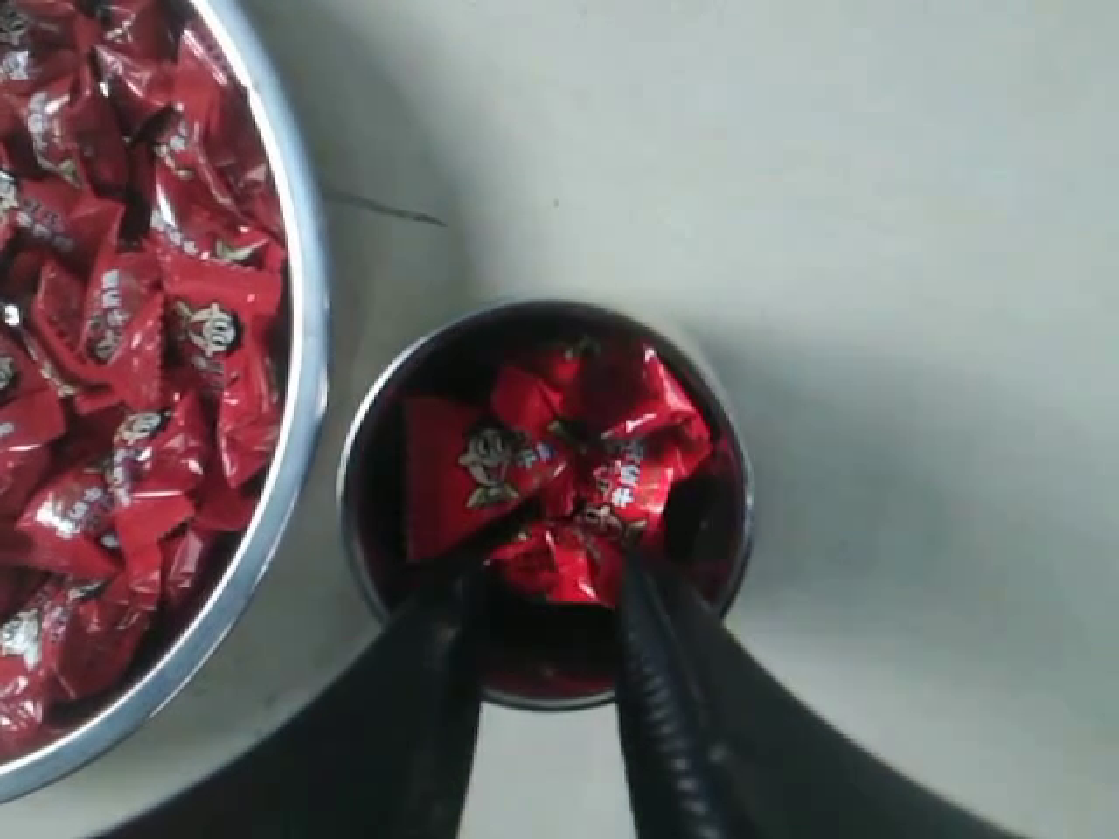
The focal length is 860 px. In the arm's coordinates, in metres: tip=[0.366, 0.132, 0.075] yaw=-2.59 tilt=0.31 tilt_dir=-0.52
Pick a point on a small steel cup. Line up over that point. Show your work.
Small steel cup: at (549, 656)
Going straight down, the gripper lands at: (581, 539)
Gap right in the image ≈ -0.003 m
Gap up in the image ≈ -0.017 m
Image right, in the arm's axes = (cos(yaw), sin(yaw)) = (cos(-2.59), sin(-2.59)) = (-0.852, -0.524)
Image up, in the arm's axes = (-sin(yaw), cos(yaw)) = (0.524, -0.852)
Move = gap right * image right + gap up * image up = -0.003 * (-0.852, -0.524) + (-0.017) * (0.524, -0.852) = (-0.006, 0.016) m
Target = tip + move = (0.366, 0.132) + (-0.006, 0.016) = (0.360, 0.148) m
Length of the move = sqrt((-0.006)^2 + 0.016^2) = 0.017 m
Lined up to begin with (within 0.02 m)? 0.017 < 0.02, so yes
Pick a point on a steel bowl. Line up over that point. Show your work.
Steel bowl: at (152, 689)
Going straight down, the gripper lands at: (581, 539)
Gap right in the image ≈ -0.092 m
Gap up in the image ≈ -0.041 m
Image right, in the arm's axes = (cos(yaw), sin(yaw)) = (cos(-2.59), sin(-2.59)) = (-0.852, -0.524)
Image up, in the arm's axes = (-sin(yaw), cos(yaw)) = (0.524, -0.852)
Move = gap right * image right + gap up * image up = -0.092 * (-0.852, -0.524) + (-0.041) * (0.524, -0.852) = (0.057, 0.083) m
Target = tip + move = (0.366, 0.132) + (0.057, 0.083) = (0.423, 0.215) m
Length of the move = sqrt(0.057^2 + 0.083^2) = 0.101 m
Lined up to begin with (within 0.02 m)? 0.101 >= 0.02, so no
